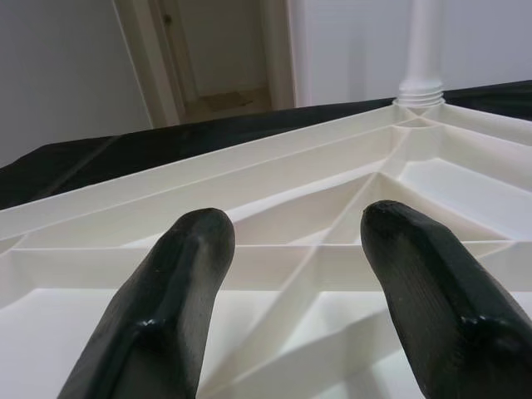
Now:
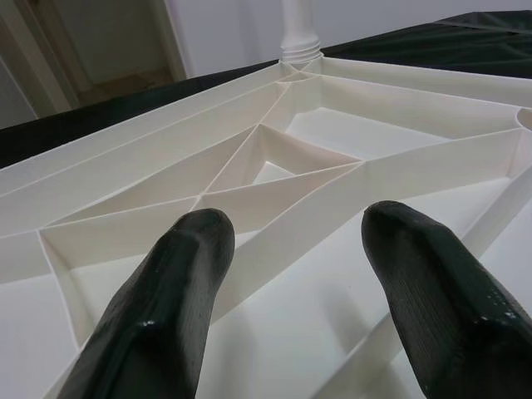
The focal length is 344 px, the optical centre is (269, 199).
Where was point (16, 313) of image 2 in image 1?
hidden
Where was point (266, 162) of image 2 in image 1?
hidden
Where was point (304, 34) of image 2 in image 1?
[428, 78]
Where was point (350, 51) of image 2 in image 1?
[468, 95]
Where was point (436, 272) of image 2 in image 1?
on the gripper
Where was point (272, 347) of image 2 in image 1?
out of view
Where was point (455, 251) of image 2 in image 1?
on the gripper
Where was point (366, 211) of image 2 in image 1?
on the gripper
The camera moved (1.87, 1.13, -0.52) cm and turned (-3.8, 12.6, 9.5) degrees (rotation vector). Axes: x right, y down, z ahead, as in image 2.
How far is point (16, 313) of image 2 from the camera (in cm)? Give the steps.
Same point in image 1: hidden, so can't triangulate
Estimated depth ≈ 17.4 cm
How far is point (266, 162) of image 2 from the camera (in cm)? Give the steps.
Same point in image 1: hidden, so can't triangulate
Estimated depth ≈ 26.0 cm
